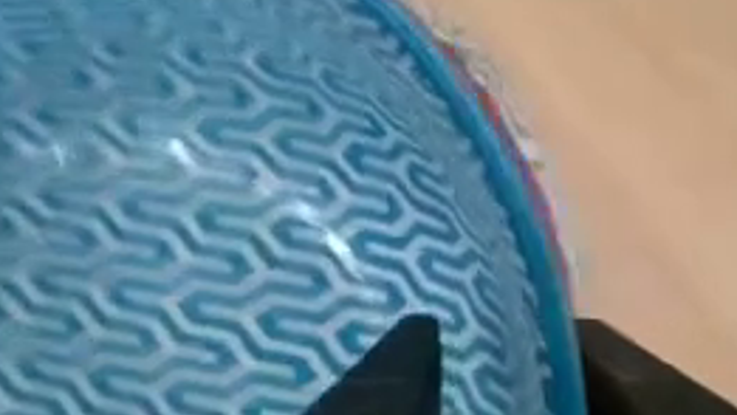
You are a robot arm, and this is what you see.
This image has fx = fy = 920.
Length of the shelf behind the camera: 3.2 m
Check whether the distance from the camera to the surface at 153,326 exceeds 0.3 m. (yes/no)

no

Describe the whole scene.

A glossy blue dish with a repeating pale, angular line pattern fills most of the view, with a red edge and a whitish, speckled edge showing just beyond its rim. It rests over a plain tan surface on the right. Two dark, blurry gripper fingers reach in from the bottom, one on each side of the rim.

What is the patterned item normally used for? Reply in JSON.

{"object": "dish", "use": "holding or serving food"}

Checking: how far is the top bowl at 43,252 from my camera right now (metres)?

0.150

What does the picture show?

A close-up of a shiny blue dish with a pale geometric pattern, on a tan surface with dark gripper fingers at the bottom edge.

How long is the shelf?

3.2 m

